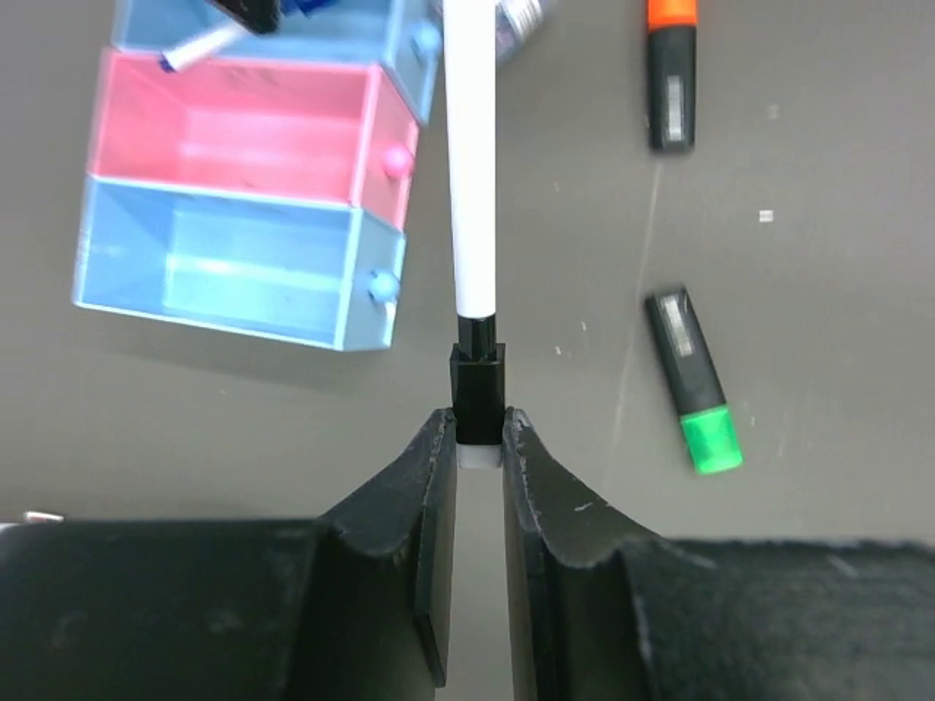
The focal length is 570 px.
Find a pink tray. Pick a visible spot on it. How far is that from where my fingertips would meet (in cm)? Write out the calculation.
Where the fingertips would meet: at (478, 425), depth: about 14.9 cm
Pink tray: at (316, 132), depth: about 37.6 cm
Ahead = object depth - fingertip depth = 37.6 - 14.9 = 22.7 cm
Right of the fingertips: about -10.6 cm
Down from the fingertips: about -16.4 cm
Straight-line distance = sqrt(ahead^2 + right^2 + down^2) = sqrt(22.7^2 + (-10.6)^2 + (-16.4)^2) = 29.9 cm
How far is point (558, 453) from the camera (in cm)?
34.5
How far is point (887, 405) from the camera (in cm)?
31.5
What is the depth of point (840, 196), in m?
0.324
